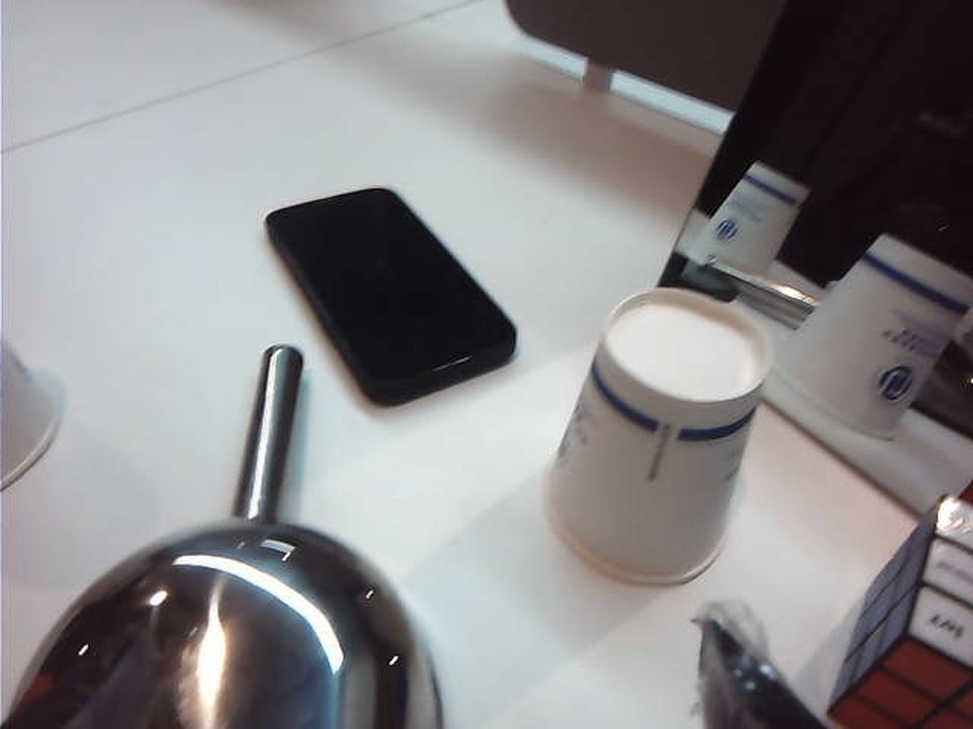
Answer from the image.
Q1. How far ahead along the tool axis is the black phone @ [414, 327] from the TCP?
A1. 22.8 cm in the pointing direction.

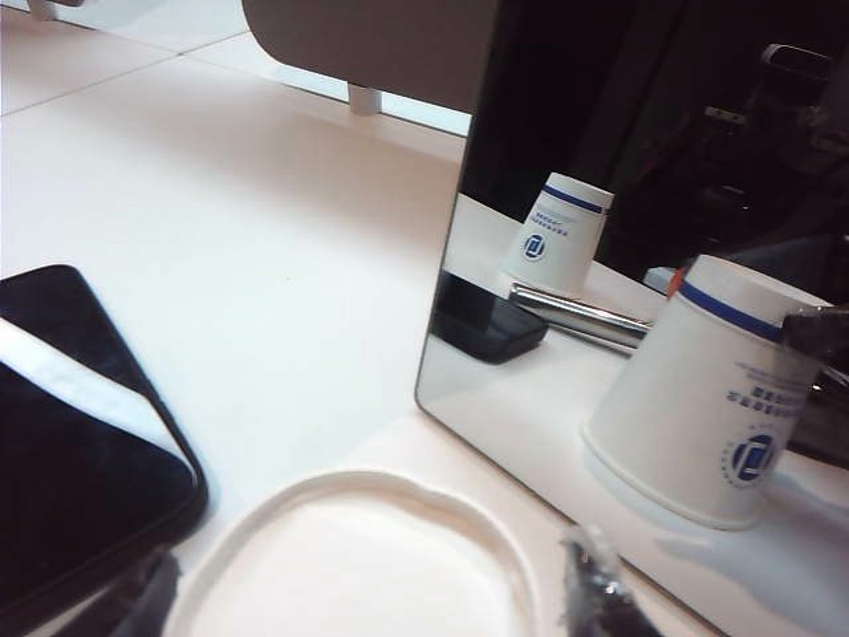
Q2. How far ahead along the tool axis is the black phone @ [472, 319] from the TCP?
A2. 11.5 cm in the pointing direction.

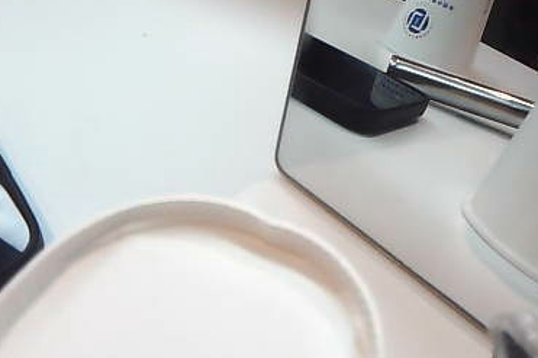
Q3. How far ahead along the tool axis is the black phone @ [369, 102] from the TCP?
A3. 11.1 cm in the pointing direction.

